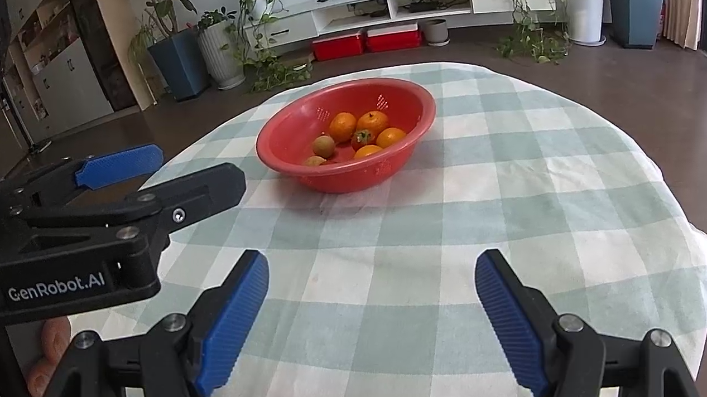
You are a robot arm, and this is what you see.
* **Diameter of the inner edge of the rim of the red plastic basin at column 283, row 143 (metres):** 0.182
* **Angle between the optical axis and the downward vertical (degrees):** 51
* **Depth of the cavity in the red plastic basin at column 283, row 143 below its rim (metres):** 0.055
